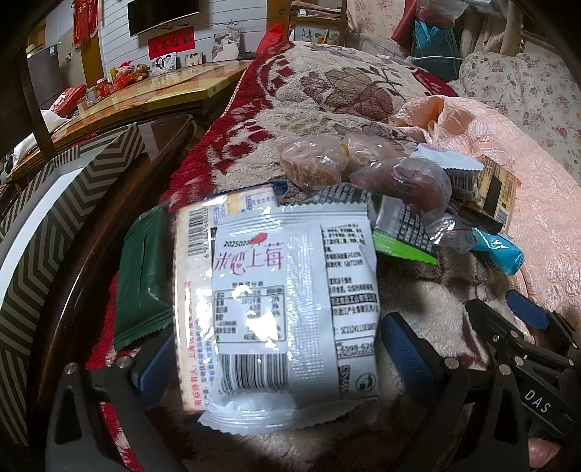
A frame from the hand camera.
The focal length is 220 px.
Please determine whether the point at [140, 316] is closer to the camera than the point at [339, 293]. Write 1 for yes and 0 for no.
0
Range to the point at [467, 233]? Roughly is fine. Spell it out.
ninety-three millimetres
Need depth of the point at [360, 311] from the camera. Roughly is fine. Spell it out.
sixty millimetres
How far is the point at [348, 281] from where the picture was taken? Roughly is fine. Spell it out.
sixty-five millimetres
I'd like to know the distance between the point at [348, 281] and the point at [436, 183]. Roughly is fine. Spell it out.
eighty-one millimetres
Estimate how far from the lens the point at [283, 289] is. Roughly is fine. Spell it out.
sixty-six millimetres
